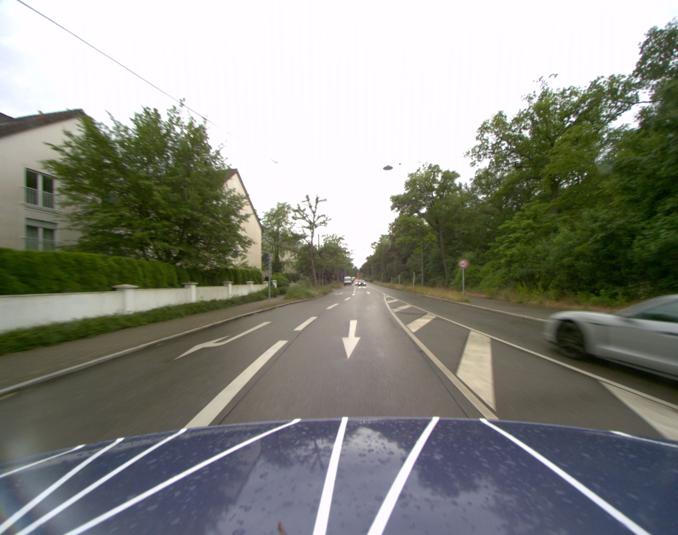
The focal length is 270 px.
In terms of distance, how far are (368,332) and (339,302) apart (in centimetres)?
1057

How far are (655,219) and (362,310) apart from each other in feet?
43.1

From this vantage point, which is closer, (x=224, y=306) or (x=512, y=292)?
(x=224, y=306)

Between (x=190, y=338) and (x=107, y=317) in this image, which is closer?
(x=190, y=338)

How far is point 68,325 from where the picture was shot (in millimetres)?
7685

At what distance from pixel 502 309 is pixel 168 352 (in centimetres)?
1426

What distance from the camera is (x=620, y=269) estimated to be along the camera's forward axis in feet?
47.5

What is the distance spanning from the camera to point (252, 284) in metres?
21.3

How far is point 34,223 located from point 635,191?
1232 inches

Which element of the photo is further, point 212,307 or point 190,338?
point 212,307

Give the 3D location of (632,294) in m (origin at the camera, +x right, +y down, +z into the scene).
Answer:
(14.10, 1.31, 12.49)

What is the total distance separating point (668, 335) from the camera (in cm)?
359

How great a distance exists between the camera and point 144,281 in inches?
438

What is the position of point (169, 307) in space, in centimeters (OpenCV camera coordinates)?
(-706, 172, 1135)

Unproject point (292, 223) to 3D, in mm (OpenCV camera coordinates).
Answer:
(-6991, -6640, 41601)

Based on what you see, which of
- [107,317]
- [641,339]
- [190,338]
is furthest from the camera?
[107,317]

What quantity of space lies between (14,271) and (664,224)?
21106 millimetres

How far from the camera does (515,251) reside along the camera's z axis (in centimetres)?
1982

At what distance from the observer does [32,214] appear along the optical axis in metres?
15.1

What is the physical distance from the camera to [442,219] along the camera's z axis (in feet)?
154

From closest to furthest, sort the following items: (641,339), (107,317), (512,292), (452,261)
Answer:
1. (641,339)
2. (107,317)
3. (512,292)
4. (452,261)

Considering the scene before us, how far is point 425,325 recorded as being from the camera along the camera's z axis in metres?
9.08

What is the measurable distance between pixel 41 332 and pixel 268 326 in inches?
225
